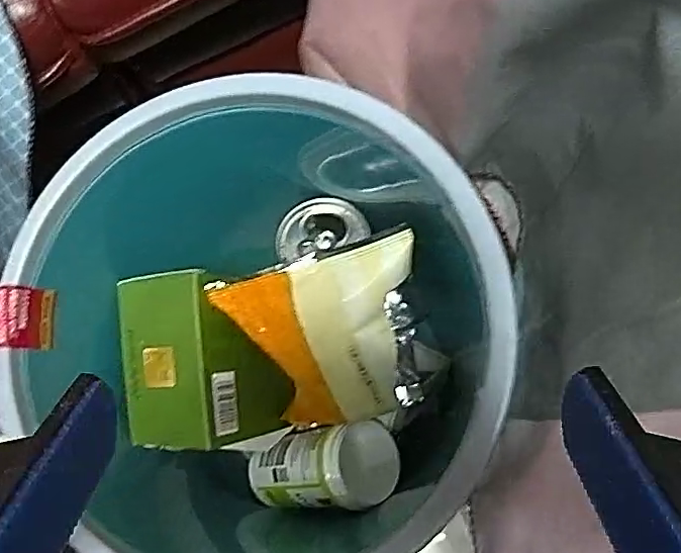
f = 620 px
1. Where along the depth axis is the spot at (194,202), counting from the camera? (Unit: mm)
About 333 millimeters.
2. How far does the camera sit from the spot at (233,519)? (Unit: mm)
About 335 millimeters.
3. Need depth of the spot at (170,410) from the camera. (Unit: mm)
About 319 millimeters.
4. Tell me the distance from the viewpoint to the spot at (77,163). (Unit: mm)
About 276 millimeters.
